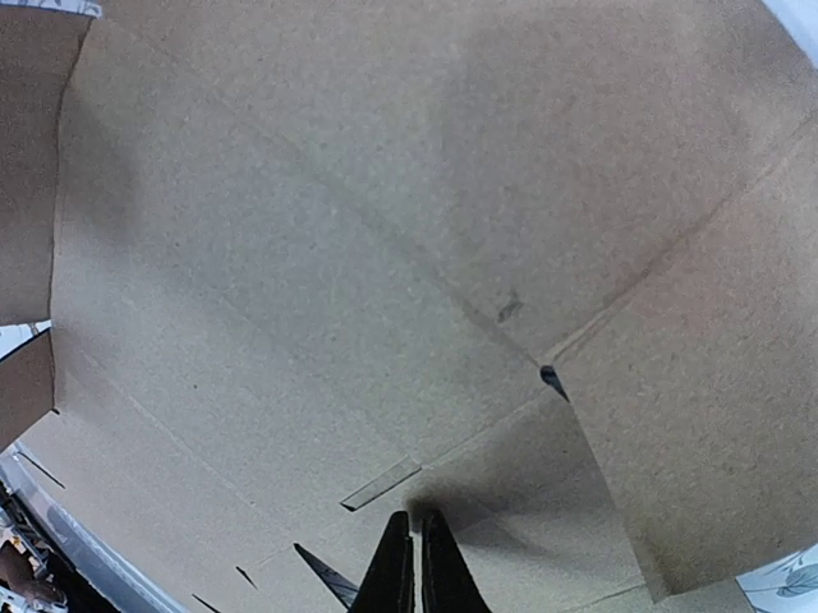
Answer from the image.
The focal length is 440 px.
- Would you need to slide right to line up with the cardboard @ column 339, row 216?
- No
